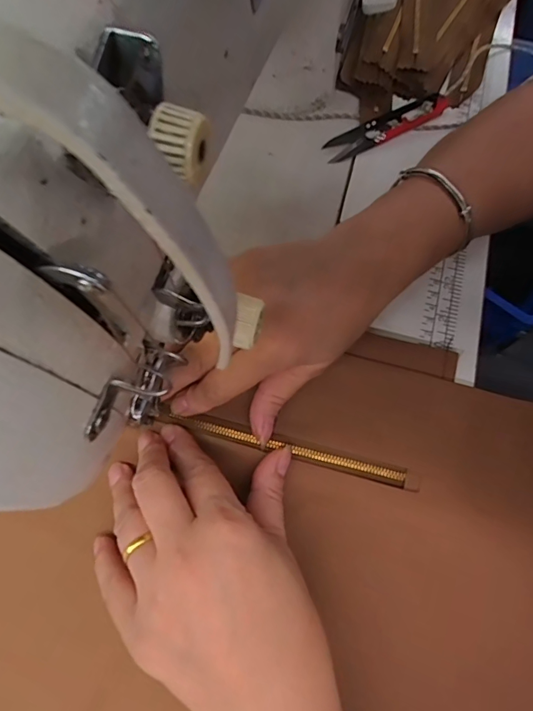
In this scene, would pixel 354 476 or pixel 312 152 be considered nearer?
pixel 354 476

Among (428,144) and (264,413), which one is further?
(428,144)

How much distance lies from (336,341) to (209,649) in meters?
0.156

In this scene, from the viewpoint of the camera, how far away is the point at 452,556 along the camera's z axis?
0.829ft

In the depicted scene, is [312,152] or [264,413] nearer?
[264,413]

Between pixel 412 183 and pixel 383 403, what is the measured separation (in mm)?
138

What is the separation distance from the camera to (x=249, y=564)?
20.4cm

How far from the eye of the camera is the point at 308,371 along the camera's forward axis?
0.855 feet

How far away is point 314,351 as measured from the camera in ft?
0.799

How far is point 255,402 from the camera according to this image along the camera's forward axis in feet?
0.864

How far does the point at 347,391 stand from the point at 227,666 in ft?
0.510

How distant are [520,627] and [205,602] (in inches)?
6.85

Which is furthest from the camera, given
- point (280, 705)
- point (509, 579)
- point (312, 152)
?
point (312, 152)

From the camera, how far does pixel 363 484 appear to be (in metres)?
0.266

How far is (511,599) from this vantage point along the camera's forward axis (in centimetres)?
24.4

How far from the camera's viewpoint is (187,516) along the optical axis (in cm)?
21.8

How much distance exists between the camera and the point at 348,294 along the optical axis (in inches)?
9.42

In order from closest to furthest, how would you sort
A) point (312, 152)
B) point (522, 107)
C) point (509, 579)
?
point (509, 579), point (522, 107), point (312, 152)

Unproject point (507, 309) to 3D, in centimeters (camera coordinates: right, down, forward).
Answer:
(41.7, -8.0, 74.4)

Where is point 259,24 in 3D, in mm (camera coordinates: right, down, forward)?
(-2, -119, 154)

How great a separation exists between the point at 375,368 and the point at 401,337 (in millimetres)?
32

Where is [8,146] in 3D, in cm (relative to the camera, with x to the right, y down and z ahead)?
(-4.7, -3.8, 8.2)

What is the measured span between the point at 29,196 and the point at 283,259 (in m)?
0.172
